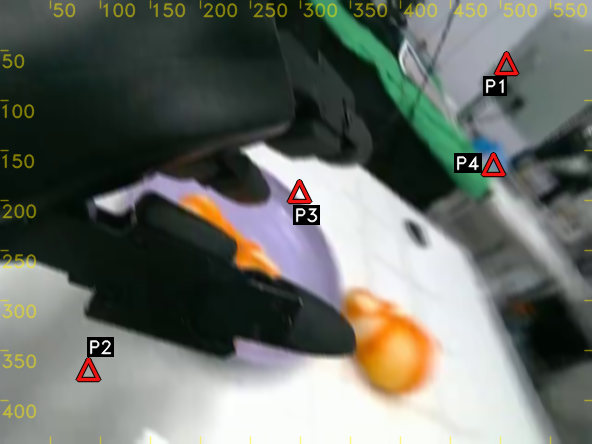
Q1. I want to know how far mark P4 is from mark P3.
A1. 108.4 cm

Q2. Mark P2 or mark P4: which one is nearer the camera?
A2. mark P2

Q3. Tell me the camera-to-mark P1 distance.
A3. 138.0 cm

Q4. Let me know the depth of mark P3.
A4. 45.6 cm

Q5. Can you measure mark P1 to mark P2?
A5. 164.5 cm

